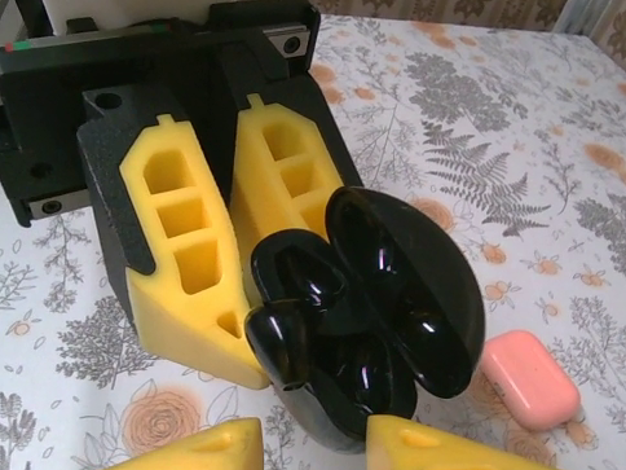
Operator: Cropping away the half of the image with the small salmon-pink case at pixel (528, 380), which half would be kept, left or right?
Robot: left
Operator: Is the claim 'the small salmon-pink case at pixel (528, 380) is not on the right side of the photo' correct?
Robot: no
